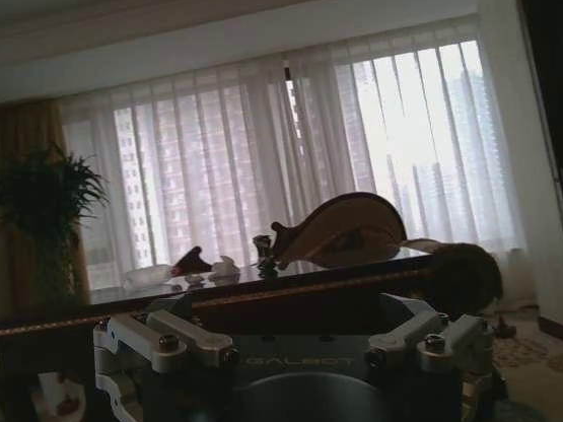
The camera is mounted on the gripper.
Query: Kindly provide the distance between pixel x=283, y=127 and pixel x=131, y=96. (in metres)
Result: Around 1.32 meters, point to point.
Query: So how much further back is pixel x=131, y=96 than pixel x=19, y=14, then, in metres?
Result: Roughly 0.94 meters farther from the camera.
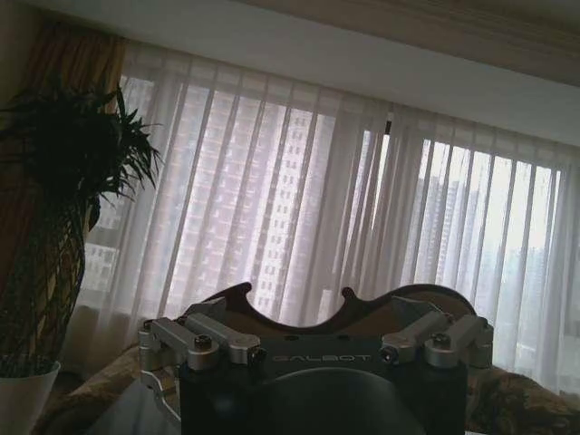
Query: Kindly provide the distance between pixel x=541, y=61 and pixel x=159, y=95. (in metres)
Result: Around 2.33 meters, point to point.
Query: So how much further back is pixel x=488, y=151 than pixel x=80, y=341, then, in metres?
Result: Roughly 0.40 meters farther from the camera.
